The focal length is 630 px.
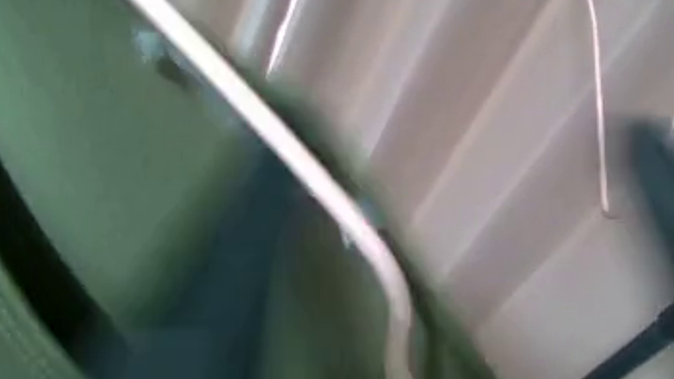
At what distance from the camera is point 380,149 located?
2.789 feet

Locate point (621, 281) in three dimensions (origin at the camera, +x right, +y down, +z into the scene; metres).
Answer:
(0.366, 0.120, 0.773)

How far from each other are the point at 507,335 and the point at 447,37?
0.483 m

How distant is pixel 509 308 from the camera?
0.907 meters

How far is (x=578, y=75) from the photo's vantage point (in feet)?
2.125

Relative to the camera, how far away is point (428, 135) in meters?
0.795

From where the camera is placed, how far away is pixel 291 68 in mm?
847

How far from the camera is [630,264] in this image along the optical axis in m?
0.750

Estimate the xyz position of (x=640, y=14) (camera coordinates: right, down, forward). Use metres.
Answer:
(0.301, -0.174, 0.581)

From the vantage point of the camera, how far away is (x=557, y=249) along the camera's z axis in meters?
0.799

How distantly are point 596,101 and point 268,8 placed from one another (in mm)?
423

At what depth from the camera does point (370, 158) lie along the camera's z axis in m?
0.872

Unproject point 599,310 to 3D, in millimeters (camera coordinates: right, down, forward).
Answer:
(358, 166, 821)

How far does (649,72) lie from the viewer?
0.606 meters
